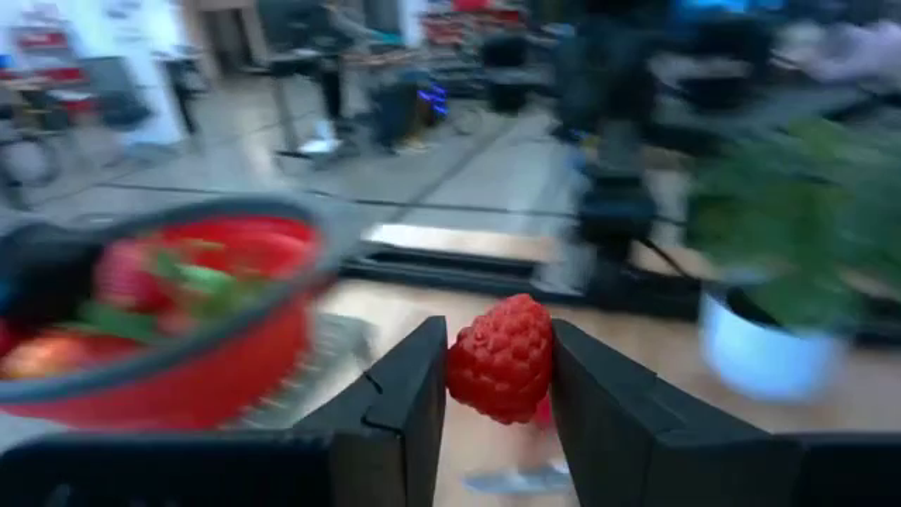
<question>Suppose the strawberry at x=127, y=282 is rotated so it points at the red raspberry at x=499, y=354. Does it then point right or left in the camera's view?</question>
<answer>right</answer>
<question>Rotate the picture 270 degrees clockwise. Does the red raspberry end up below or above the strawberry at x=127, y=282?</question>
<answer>above</answer>
